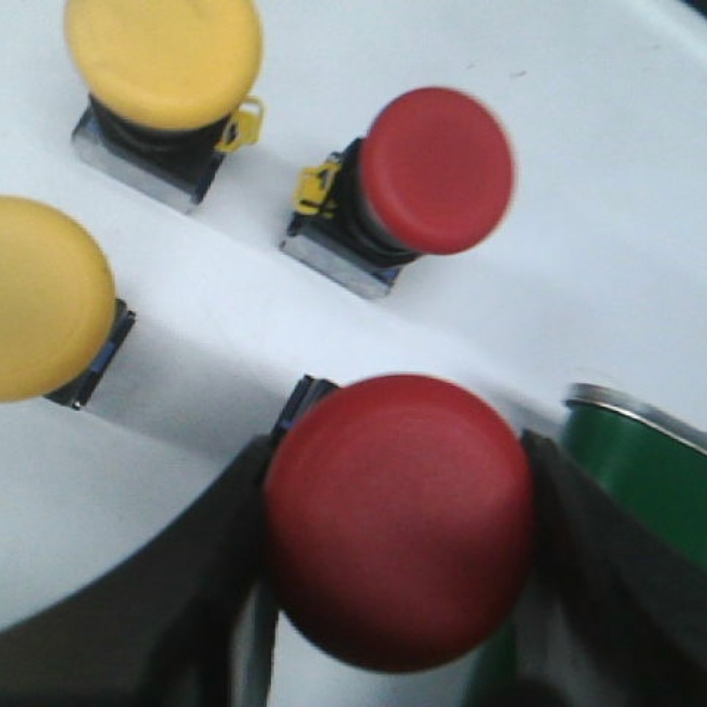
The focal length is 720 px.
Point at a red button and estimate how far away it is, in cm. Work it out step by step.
Pixel: (401, 485)
Opposite edges: (399, 376), (399, 670)
Size in pixels = 670 - 376 = 294 px
True size ≈ 3.9 cm
Distance = focal length * true size / size in pixels = 720 * 3.9 / 294 = 9.6 cm
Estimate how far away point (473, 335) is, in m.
0.251
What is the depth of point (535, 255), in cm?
26.3
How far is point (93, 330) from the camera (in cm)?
14.0
